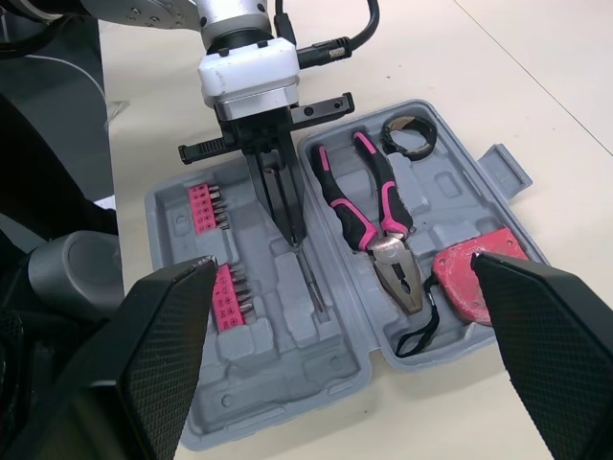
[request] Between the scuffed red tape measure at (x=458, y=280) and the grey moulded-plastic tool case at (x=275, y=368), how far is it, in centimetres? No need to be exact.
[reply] approximately 13cm
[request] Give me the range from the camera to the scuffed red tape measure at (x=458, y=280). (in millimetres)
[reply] approximately 238mm
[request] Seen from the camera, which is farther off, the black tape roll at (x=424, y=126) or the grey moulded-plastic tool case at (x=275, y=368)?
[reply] the black tape roll
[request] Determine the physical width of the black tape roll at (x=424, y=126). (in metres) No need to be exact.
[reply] approximately 0.04m
